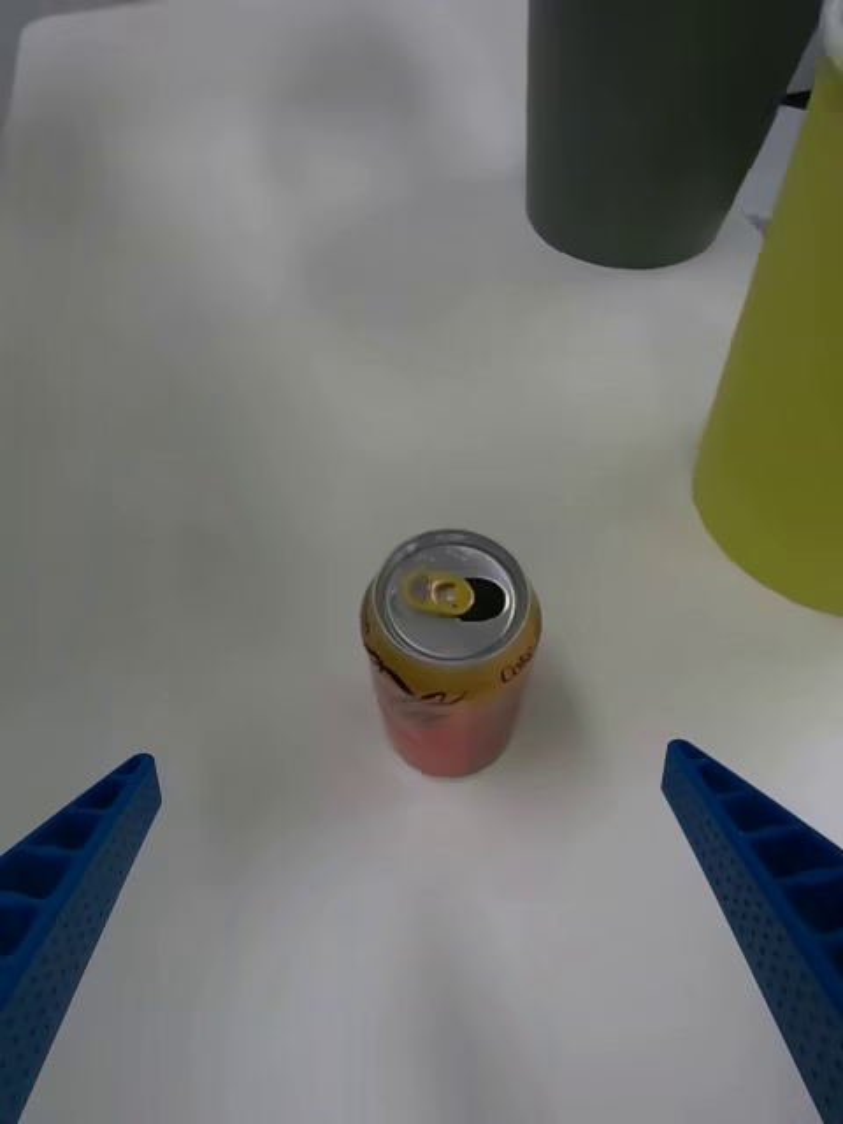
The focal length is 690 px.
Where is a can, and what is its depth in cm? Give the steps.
Location: (448, 641)
Opposite edges: (367, 654), (534, 654)
Size in the image = 534 - 367 = 167 px
Actual size ~ 5.9 cm
Depth = focal length * actual size / size in the image = 690 * 5.9 / 167 = 24.4 cm
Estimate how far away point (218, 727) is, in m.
0.34
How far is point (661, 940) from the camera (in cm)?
29.5
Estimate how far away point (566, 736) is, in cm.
34.4
